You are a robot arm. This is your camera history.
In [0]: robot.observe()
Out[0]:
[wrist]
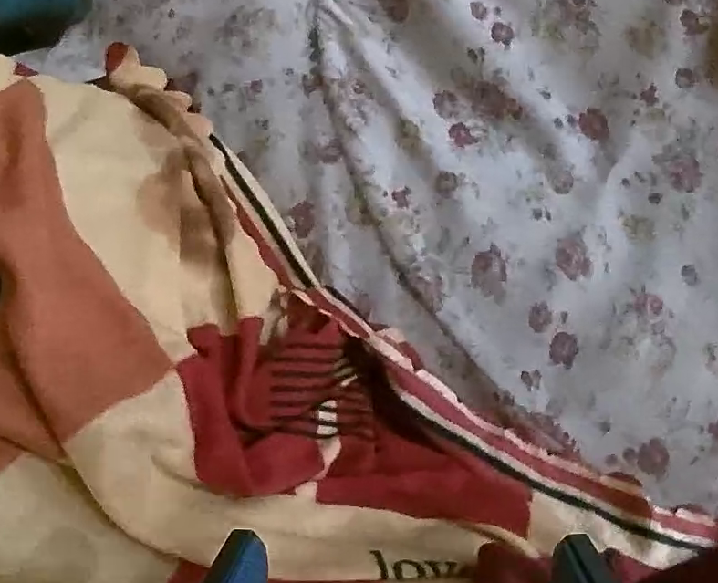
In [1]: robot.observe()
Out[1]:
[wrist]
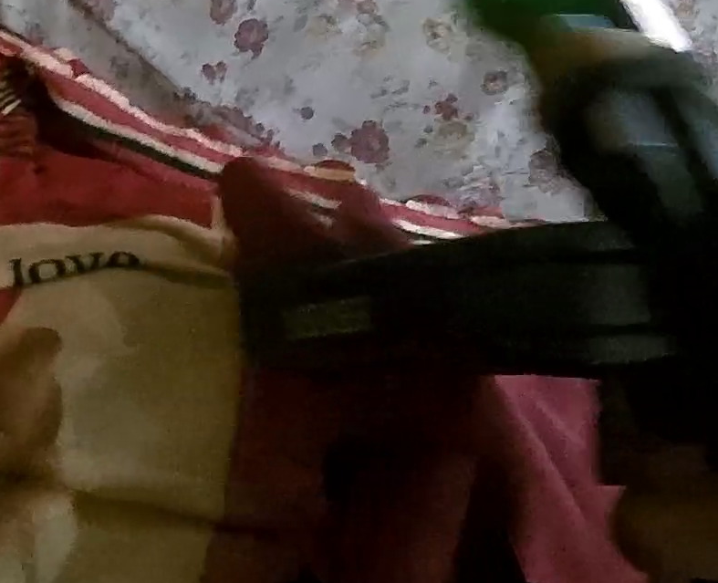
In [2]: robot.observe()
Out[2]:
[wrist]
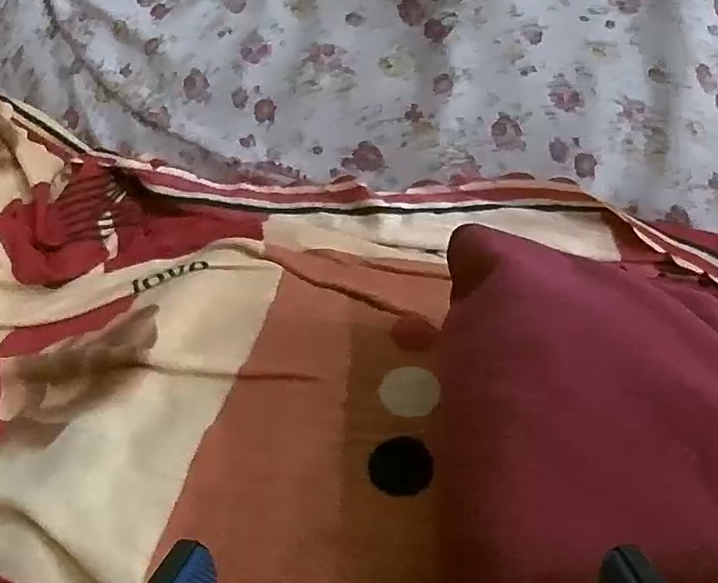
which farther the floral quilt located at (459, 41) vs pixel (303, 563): The floral quilt located at (459, 41).
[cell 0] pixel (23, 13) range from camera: 57 cm.
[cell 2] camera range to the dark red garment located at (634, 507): 14 cm.
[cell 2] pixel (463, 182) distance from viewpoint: 44 cm.
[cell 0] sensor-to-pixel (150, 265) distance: 28 cm.
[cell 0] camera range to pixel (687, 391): 32 cm.
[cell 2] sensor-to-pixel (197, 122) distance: 45 cm.
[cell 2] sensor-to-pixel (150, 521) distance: 20 cm.
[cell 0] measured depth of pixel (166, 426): 23 cm.
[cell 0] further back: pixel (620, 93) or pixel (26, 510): Pixel (620, 93).
